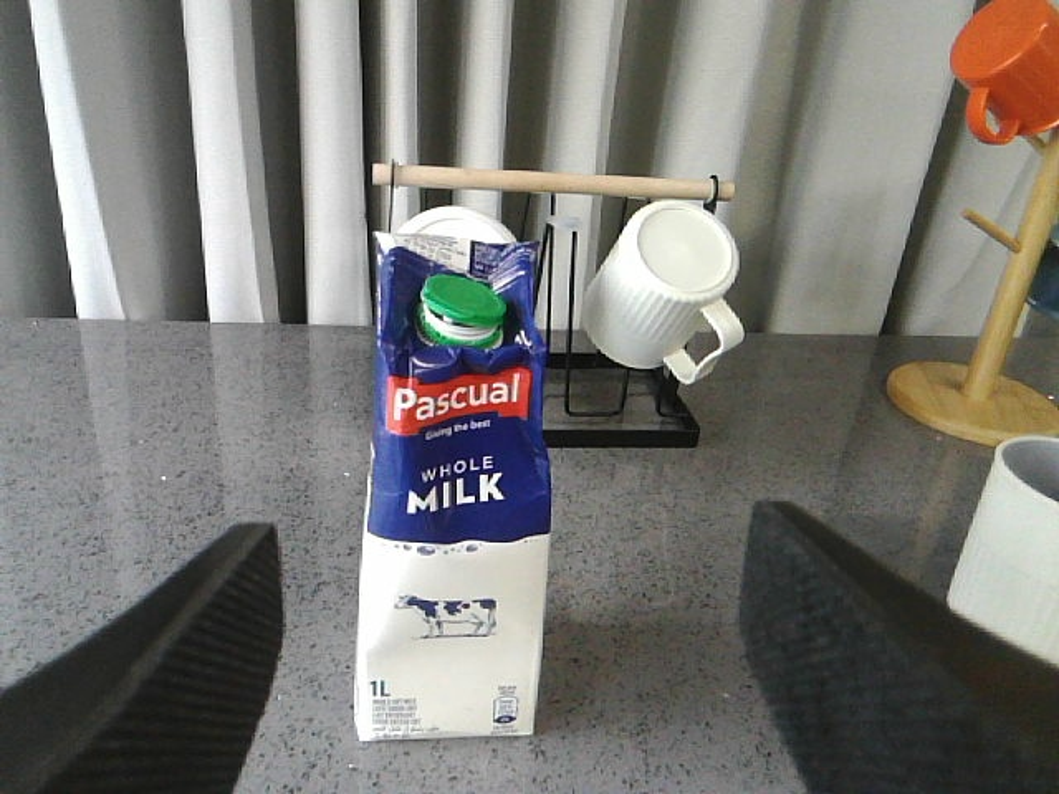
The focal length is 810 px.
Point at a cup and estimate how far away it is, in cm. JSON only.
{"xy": [664, 280], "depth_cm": 49.6}
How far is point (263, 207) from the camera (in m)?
0.679
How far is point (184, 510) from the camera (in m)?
0.473
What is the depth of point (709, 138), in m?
0.686
